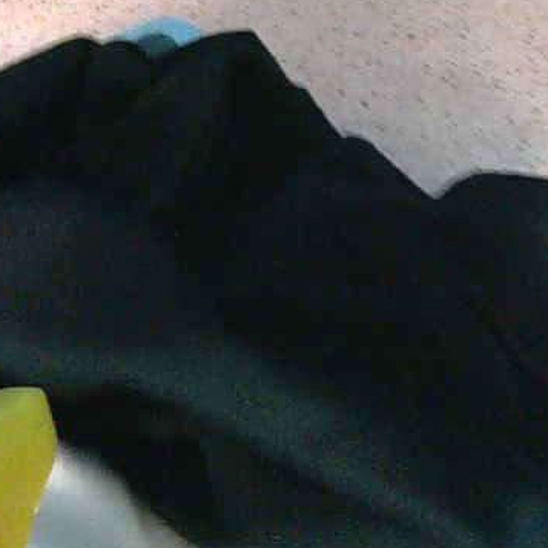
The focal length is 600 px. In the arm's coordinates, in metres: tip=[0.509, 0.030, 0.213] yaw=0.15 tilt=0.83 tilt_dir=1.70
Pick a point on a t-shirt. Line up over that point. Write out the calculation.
T-shirt: at (263, 327)
Spot straight below the gripper: (330, 418)
Offset right in the picture ≈ -0.013 m
Offset up in the picture ≈ 0.018 m
Picture right, in the arm's axes = (cos(yaw), sin(yaw)) = (cos(0.15), sin(0.15)) = (0.989, 0.149)
Picture up, in the arm's axes = (-sin(yaw), cos(yaw)) = (-0.149, 0.989)
Move = offset right · picture right + offset up · picture up = -0.013 · (0.989, 0.149) + 0.018 · (-0.149, 0.989) = (-0.016, 0.016) m
New position = tip + move = (0.509, 0.030) + (-0.016, 0.016) = (0.493, 0.046) m
Length of the move = √((-0.016)² + 0.016²) = 0.023 m
Lined up before the move (within 0.02 m)? 0.023 ≥ 0.02, so no
